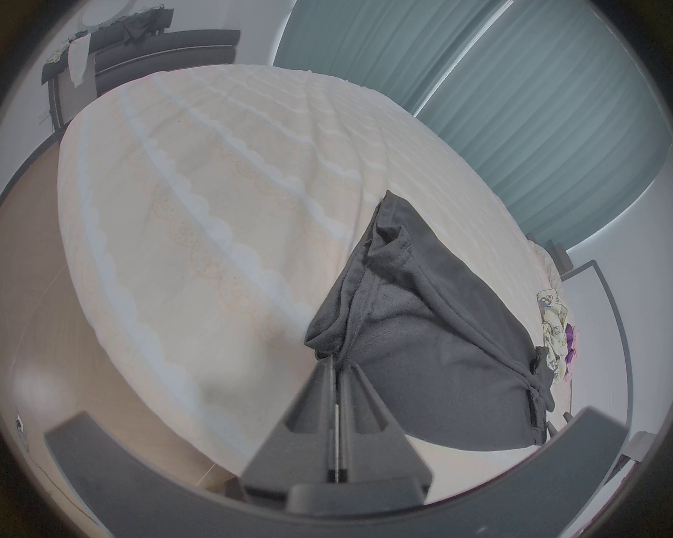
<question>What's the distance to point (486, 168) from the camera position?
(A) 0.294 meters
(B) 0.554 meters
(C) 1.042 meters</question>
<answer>(C) 1.042 meters</answer>
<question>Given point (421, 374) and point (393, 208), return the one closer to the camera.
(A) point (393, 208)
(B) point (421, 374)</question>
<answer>(B) point (421, 374)</answer>
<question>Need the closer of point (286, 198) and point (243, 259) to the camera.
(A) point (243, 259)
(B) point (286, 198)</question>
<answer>(A) point (243, 259)</answer>
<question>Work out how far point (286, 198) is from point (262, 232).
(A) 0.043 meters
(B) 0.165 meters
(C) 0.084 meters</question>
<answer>(A) 0.043 meters</answer>
